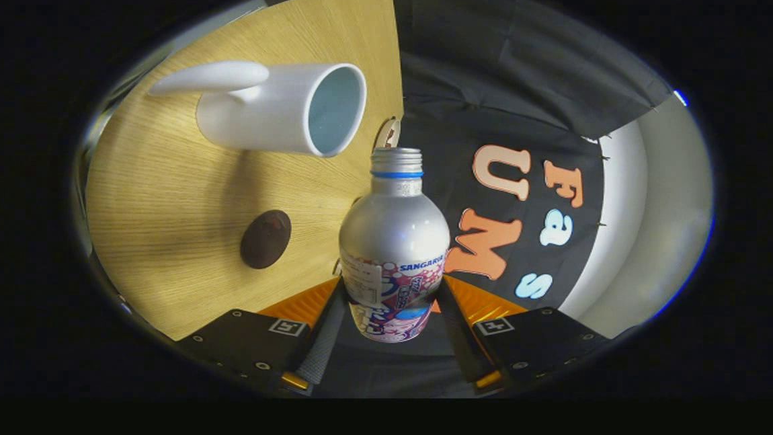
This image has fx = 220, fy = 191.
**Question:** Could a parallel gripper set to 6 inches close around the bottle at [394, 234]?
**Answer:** Yes

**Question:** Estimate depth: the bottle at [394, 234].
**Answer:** 104 millimeters

